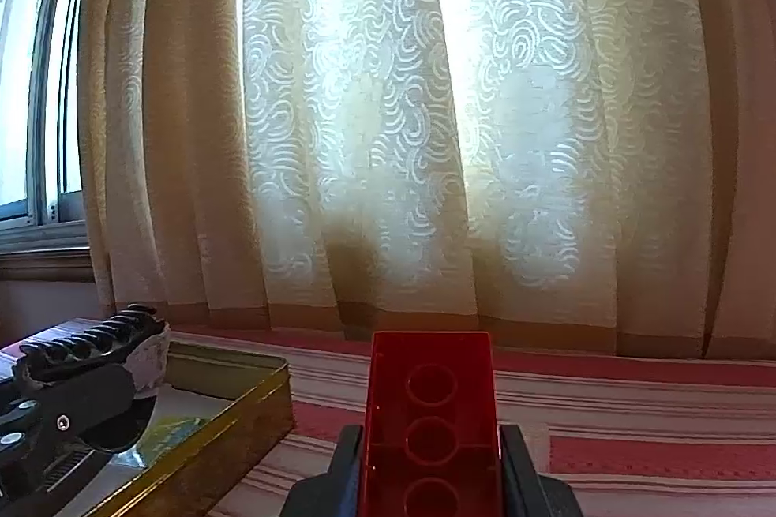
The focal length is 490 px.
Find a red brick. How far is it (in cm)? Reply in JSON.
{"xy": [430, 456], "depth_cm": 10.6}
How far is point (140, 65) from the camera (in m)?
0.489
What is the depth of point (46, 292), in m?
0.717
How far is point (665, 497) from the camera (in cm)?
26.3
